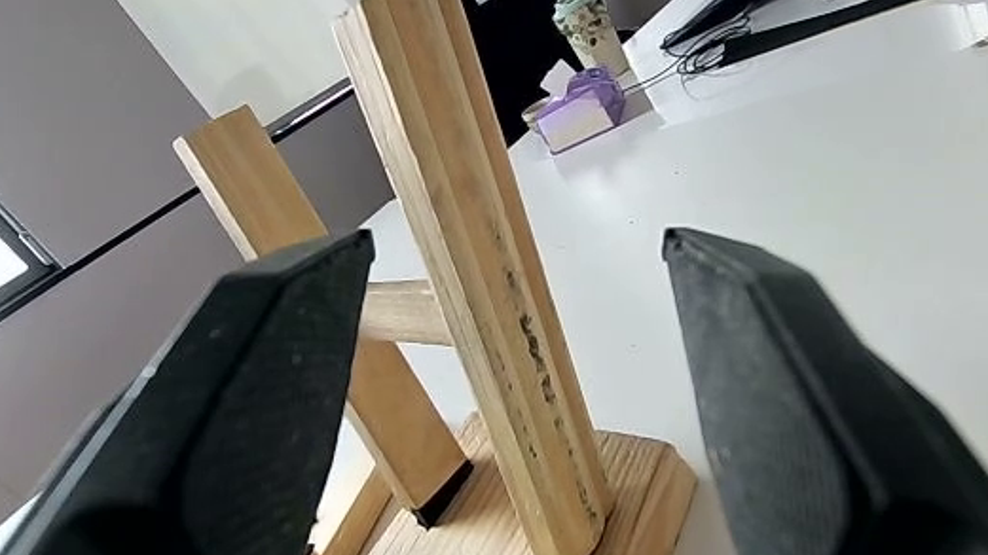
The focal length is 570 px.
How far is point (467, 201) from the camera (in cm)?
17.5
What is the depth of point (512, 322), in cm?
19.0
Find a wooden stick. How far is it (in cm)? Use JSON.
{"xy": [408, 46], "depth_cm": 15.9}
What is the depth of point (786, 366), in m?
0.064
